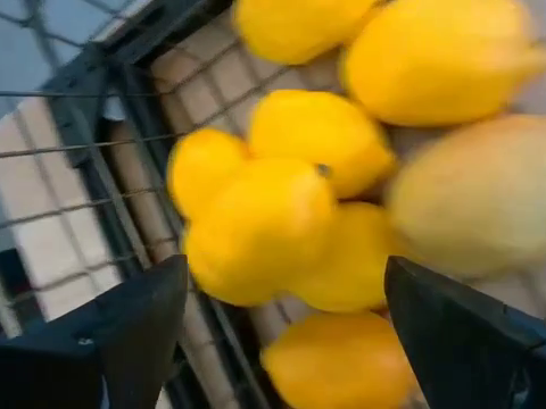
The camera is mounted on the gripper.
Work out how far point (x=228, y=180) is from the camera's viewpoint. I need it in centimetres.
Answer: 14.2 centimetres
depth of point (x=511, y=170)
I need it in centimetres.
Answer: 12.7 centimetres
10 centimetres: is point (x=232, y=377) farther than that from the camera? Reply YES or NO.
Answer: YES
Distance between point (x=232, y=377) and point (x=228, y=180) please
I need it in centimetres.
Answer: 14.5 centimetres
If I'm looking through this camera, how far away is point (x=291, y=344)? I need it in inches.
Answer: 7.2 inches
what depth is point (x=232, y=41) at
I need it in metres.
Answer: 0.215 metres
